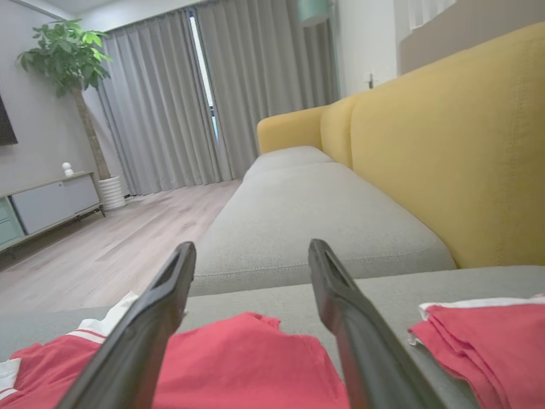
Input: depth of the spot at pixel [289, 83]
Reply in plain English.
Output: About 3.38 m.
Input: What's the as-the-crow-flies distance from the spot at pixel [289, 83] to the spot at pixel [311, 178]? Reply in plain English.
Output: They're about 2.61 m apart.
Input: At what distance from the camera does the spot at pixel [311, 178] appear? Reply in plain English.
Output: That's 1.11 m.
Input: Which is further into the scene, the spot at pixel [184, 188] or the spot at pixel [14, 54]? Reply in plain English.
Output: the spot at pixel [184, 188]
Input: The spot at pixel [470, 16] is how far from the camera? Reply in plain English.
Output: Close to 0.97 m.
